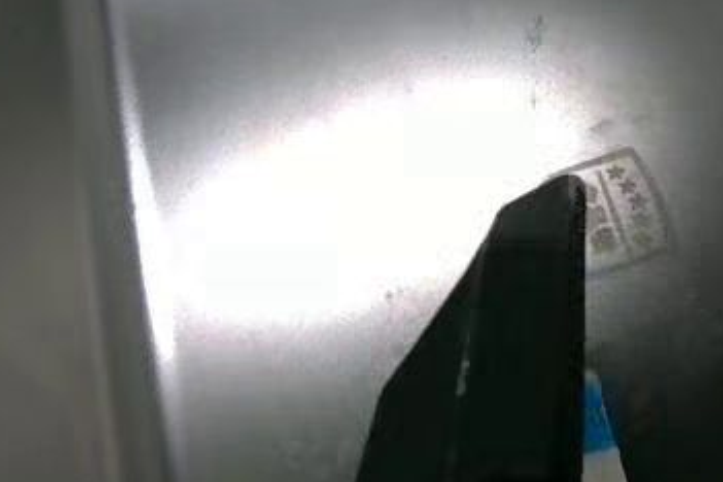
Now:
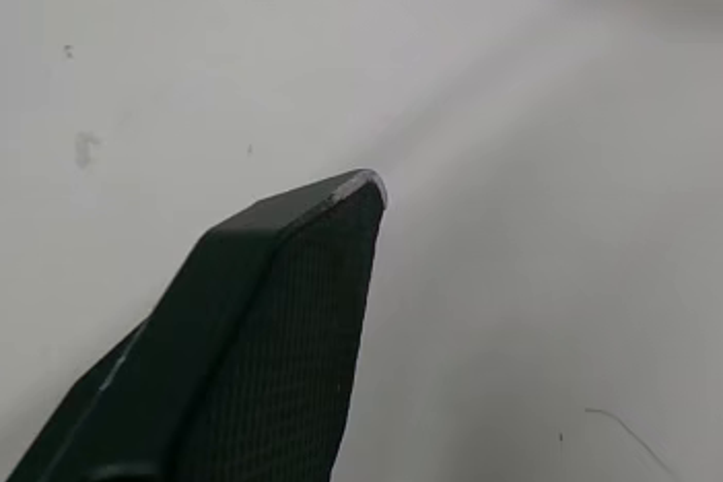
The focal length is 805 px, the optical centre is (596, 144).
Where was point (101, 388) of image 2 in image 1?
on the gripper
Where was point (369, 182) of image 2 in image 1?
on the gripper
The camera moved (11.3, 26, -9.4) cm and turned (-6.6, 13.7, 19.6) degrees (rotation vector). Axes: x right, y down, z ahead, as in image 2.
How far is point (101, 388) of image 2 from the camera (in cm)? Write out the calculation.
Match in image 1: it moves with the camera, so can't triangulate
Estimated depth ≈ 5.9 cm
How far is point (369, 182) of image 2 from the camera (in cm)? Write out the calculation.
Match in image 1: it moves with the camera, so can't triangulate
Estimated depth ≈ 9.8 cm
